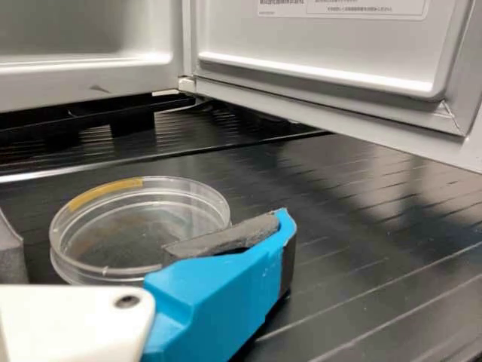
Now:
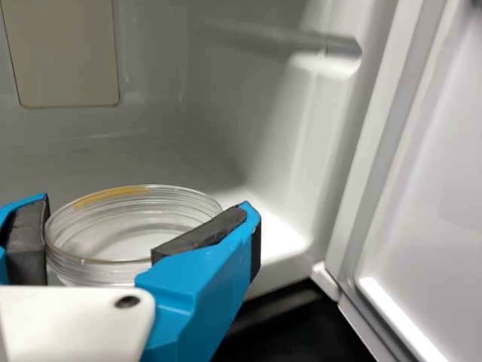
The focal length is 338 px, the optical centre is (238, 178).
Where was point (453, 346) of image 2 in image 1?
[241, 46]
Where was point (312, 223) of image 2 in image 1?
[168, 38]
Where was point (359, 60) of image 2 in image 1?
out of view
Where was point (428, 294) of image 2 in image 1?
[228, 31]
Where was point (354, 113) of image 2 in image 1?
out of view
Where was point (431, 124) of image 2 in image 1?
out of view
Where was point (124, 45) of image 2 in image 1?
out of view
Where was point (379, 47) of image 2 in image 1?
out of view
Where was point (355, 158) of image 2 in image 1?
out of view
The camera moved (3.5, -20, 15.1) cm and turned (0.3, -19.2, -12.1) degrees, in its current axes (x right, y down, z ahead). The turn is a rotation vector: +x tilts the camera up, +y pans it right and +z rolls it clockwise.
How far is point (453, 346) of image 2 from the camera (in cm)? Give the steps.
Same point in image 1: (241, 46)
Lens distortion: small
Without the rotation = (241, 46) rotated by (-0.3, 19.2, 12.1) degrees = (389, 54)
Shift in y = 54 - 346 = -292 px
Pixels from centre = 54 - 178 = -124 px
Depth = (focal length * move down - pixels from centre * move ahead) / shift = (338 * (-20) - (-124) * 15.1) / (-292) = (-6760 - (-1872.4)) / (-292) = -4887.6 / (-292) = 16.7 cm
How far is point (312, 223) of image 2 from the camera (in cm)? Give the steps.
Same point in image 1: (168, 38)
Lens distortion: small
Without the rotation = (168, 38) rotated by (-0.3, 19.2, 12.1) degrees = (312, 40)
Shift in y = 40 - 223 = -183 px
Pixels from centre = 40 - 178 = -138 px
Depth = (focal length * move down - pixels from centre * move ahead) / shift = (338 * (-20) - (-138) * 15.1) / (-183) = (-6760 - (-2083.8)) / (-183) = -4676.2 / (-183) = 25.6 cm
